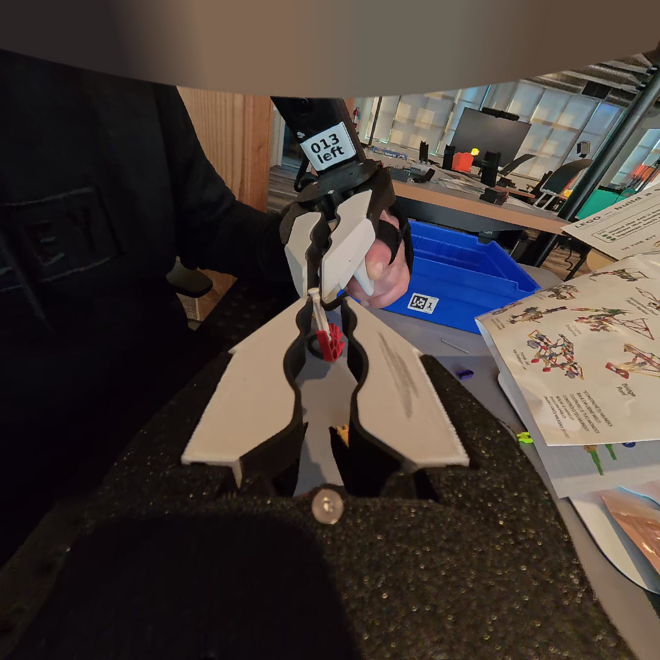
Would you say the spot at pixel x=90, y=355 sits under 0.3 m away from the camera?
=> Yes.
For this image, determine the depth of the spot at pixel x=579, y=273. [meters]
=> Approximately 2.344 m.
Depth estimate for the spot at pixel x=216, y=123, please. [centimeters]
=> Approximately 62.2 cm.
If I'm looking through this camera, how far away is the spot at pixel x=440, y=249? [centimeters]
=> Approximately 57.3 cm.
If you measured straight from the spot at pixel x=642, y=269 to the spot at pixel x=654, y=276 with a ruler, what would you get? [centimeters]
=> Approximately 1.4 cm.
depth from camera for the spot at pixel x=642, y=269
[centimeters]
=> Approximately 24.4 cm.
